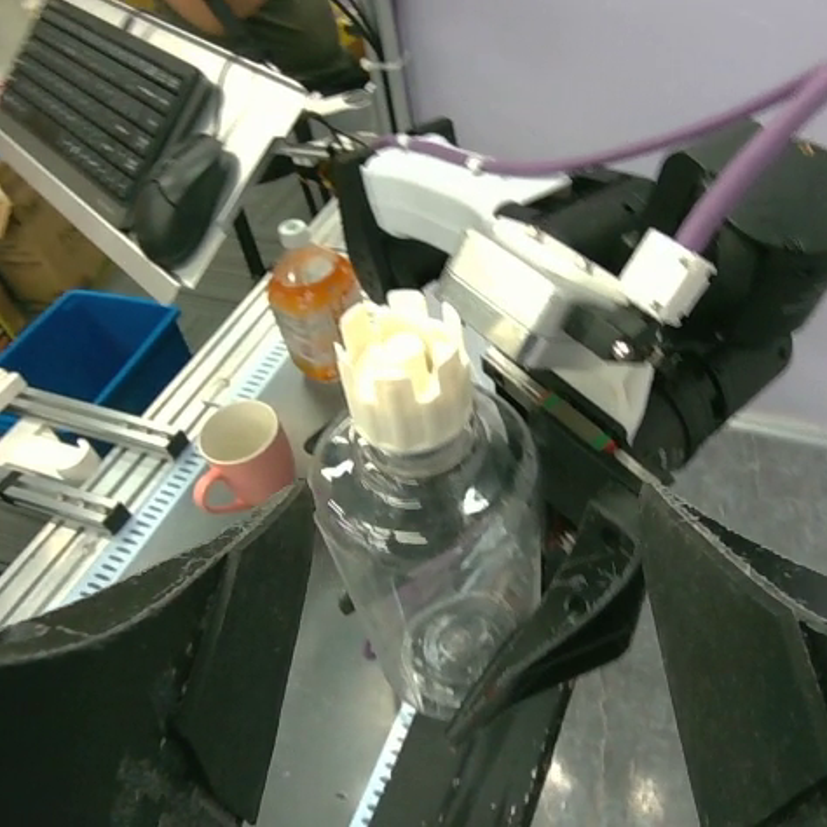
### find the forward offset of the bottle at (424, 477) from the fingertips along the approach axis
0.6 inches

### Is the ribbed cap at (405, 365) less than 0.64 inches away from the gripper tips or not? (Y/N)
N

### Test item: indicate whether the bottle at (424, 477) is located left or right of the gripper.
left

